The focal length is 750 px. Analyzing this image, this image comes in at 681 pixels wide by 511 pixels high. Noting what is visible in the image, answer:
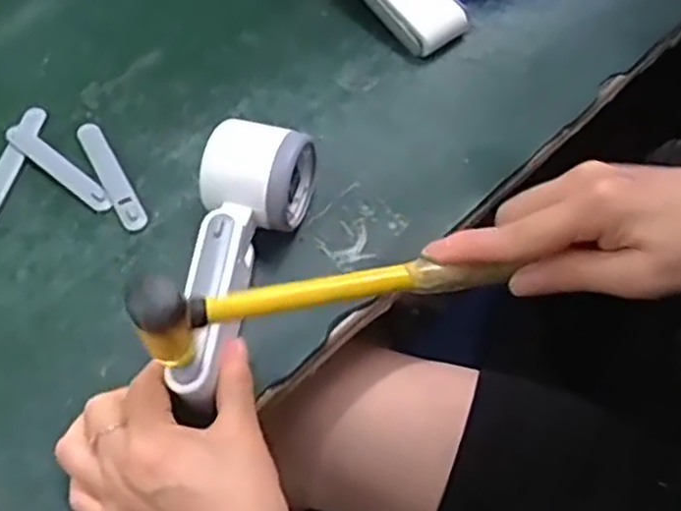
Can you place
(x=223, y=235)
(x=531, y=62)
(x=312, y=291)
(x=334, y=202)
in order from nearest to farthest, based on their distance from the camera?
(x=312, y=291) → (x=223, y=235) → (x=334, y=202) → (x=531, y=62)

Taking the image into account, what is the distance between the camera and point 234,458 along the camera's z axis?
0.35 m

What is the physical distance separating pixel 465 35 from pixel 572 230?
0.810ft

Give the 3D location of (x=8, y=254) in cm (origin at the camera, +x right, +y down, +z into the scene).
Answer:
(-20.1, -0.1, 45.2)

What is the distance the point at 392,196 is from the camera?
46.3 cm

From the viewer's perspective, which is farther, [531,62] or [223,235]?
[531,62]

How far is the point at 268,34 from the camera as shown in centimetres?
54.7

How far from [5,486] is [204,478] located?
0.397 ft

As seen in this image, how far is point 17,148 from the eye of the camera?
49.0 centimetres

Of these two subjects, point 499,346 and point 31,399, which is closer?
point 31,399

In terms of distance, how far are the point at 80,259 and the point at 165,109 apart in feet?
0.43

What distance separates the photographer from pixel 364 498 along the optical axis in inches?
18.63

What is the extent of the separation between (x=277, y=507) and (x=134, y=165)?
9.76 inches

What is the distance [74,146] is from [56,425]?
18.9 cm

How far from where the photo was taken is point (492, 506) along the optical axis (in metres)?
0.47

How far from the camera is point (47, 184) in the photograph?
477mm

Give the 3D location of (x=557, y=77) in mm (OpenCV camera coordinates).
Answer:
(146, -120, 502)

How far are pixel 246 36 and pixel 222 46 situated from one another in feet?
0.07

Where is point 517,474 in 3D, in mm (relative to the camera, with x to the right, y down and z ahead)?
(114, 141, 480)

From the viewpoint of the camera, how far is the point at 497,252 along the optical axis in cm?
34.1

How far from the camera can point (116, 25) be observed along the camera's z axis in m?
0.55

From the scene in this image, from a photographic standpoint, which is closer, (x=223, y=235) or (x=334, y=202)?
(x=223, y=235)

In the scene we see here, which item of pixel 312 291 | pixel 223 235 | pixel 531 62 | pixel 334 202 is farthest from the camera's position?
pixel 531 62
